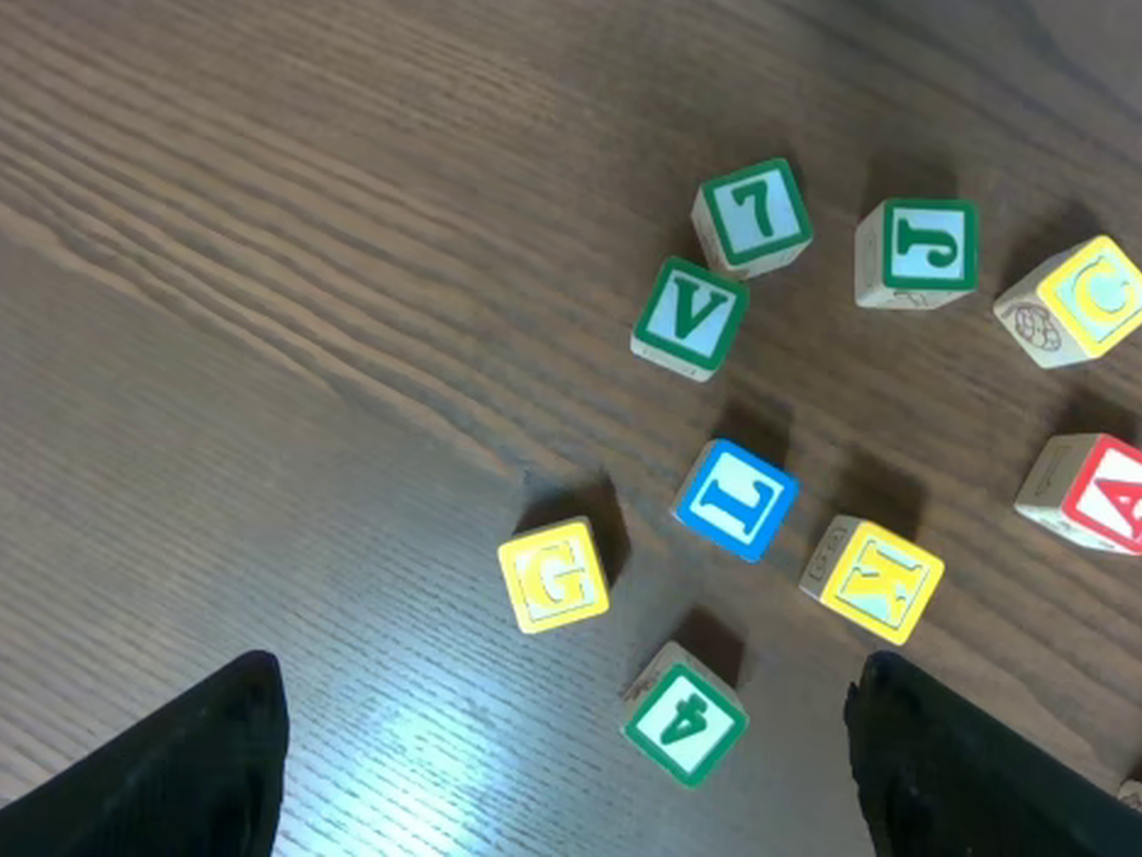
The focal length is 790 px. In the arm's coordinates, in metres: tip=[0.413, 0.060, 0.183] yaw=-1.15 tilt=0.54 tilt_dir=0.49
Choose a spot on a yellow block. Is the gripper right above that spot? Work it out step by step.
Yellow block: at (551, 568)
Where the gripper would land: (574, 566)
Gap right in the picture: about -0.008 m
Gap up in the picture: about -0.001 m
Picture right, in the arm's axes = (cos(yaw), sin(yaw)) = (cos(-1.15), sin(-1.15)) = (0.408, -0.913)
Picture up, in the arm's axes = (-sin(yaw), cos(yaw)) = (0.913, 0.408)
Move = gap right * picture right + gap up * picture up = -0.008 * (0.408, -0.913) + (-0.001) * (0.913, 0.408) = (-0.004, 0.007) m
Goal = tip + move = (0.413, 0.060) + (-0.004, 0.007) = (0.409, 0.067) m
Distance to move = sqrt((-0.004)^2 + 0.007^2) = 0.008 m
Lined up (within 0.02 m)? 0.008 < 0.02, so yes
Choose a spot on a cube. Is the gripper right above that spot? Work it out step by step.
Cube: at (1082, 300)
Where the gripper would land: (574, 566)
Gap right in the picture: about 0.161 m
Gap up in the picture: about 0.087 m
Picture right, in the arm's axes = (cos(yaw), sin(yaw)) = (cos(-1.15), sin(-1.15)) = (0.408, -0.913)
Picture up, in the arm's axes = (-sin(yaw), cos(yaw)) = (0.913, 0.408)
Move = gap right * picture right + gap up * picture up = 0.161 * (0.408, -0.913) + 0.087 * (0.913, 0.408) = (0.145, -0.111) m
Goal = tip + move = (0.413, 0.060) + (0.145, -0.111) = (0.558, -0.051) m
Distance to move = sqrt(0.145^2 + (-0.111)^2) = 0.183 m
Lined up (within 0.02 m)? 0.183 >= 0.02, so no
